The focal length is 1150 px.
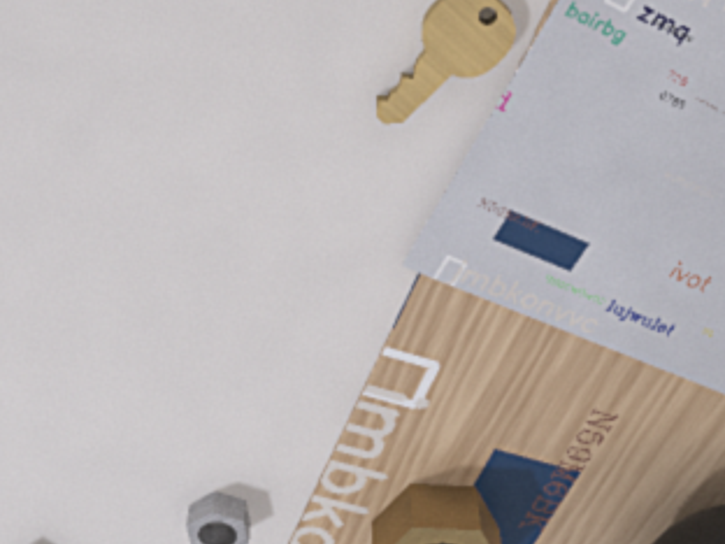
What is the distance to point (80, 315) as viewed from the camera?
289 mm

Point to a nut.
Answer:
[438, 524]

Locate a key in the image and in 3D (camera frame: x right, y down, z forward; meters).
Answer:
(451, 47), at (0.019, -0.047, 0.246)

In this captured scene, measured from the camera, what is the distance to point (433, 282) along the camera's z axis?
11.10 inches

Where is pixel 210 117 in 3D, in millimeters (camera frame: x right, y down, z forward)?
(-34, -34, 259)

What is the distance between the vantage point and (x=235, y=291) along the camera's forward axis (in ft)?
0.94

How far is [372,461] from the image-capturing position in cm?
31.5

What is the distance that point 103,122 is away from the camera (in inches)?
10.21

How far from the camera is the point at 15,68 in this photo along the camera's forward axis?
25.2 cm

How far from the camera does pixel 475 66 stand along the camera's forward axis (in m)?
0.25

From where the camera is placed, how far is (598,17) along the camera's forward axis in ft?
0.80
